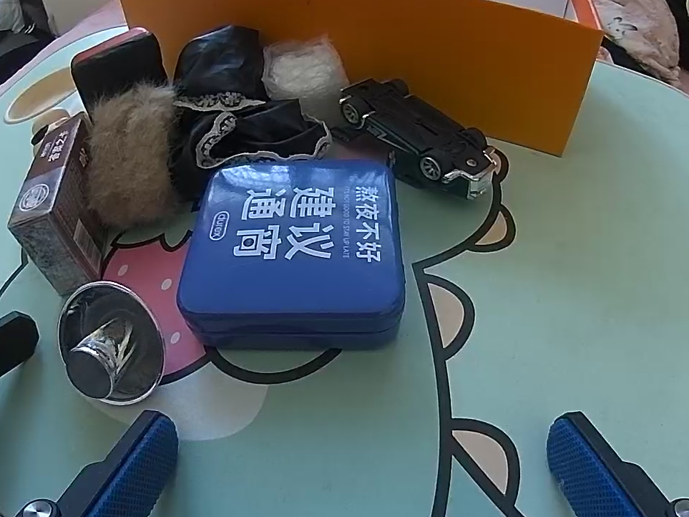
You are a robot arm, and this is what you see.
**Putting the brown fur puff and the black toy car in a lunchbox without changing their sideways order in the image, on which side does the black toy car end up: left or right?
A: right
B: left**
A

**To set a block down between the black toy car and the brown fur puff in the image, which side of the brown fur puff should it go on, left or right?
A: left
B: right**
B

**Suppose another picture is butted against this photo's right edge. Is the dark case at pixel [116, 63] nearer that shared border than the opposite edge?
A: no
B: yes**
A

